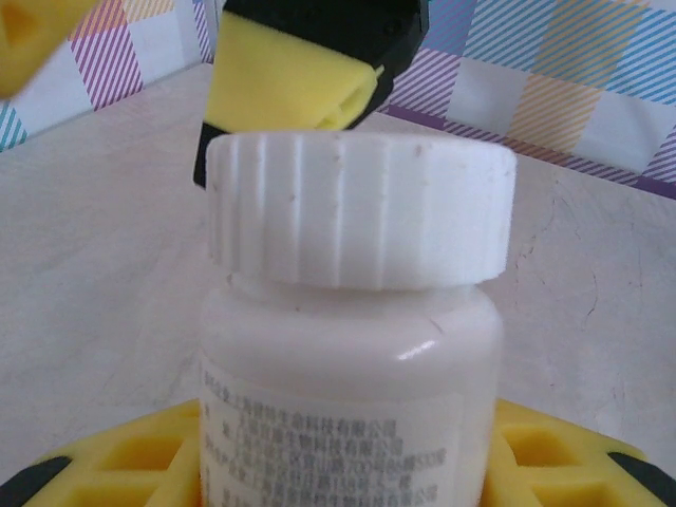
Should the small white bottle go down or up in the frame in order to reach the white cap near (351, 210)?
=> up
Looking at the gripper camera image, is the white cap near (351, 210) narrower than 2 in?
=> yep
